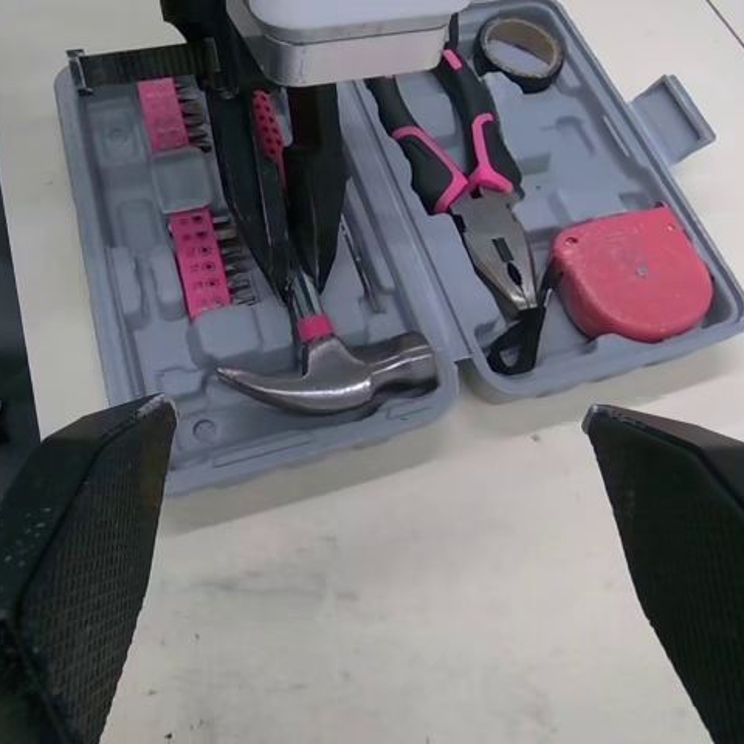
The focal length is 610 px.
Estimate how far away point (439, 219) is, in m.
0.247
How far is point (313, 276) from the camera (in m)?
0.217
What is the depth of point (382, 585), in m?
0.205
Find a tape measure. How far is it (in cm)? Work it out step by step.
Position in the image: (631, 272)
Edge pixels: (558, 295), (704, 263)
Size in the image = sqrt((704 - 558)^2 + (295 - 263)^2) = 149 px
Actual size: about 6.0 cm
Distance = focal length * actual size / size in the image = 610 * 6.0 / 149 = 24.6 cm
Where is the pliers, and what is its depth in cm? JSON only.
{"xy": [489, 233], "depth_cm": 24.7}
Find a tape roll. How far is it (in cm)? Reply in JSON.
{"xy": [524, 47], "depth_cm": 29.6}
